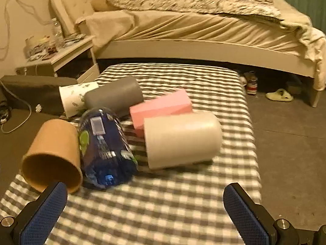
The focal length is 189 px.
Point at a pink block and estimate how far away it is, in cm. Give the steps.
Location: (162, 107)
Endpoints: (133, 122), (191, 101)
Size in pixels = √((191 - 133)² + (122 - 101)²) = 62 px
True size ≈ 9.4 cm
Depth = focal length · true size / size in pixels = 189 · 9.4 / 62 = 28.7 cm
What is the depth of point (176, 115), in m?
0.247
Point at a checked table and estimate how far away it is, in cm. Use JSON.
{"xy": [155, 228], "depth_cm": 20.0}
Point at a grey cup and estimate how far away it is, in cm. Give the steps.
Location: (113, 95)
Endpoints: (88, 109), (141, 91)
Size in pixels = √((141 - 88)² + (109 - 91)²) = 56 px
True size ≈ 9.9 cm
Depth = focal length · true size / size in pixels = 189 · 9.9 / 56 = 33.4 cm
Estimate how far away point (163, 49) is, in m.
1.188
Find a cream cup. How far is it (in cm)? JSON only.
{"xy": [181, 143], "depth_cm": 22.7}
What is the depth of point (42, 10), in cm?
107.0
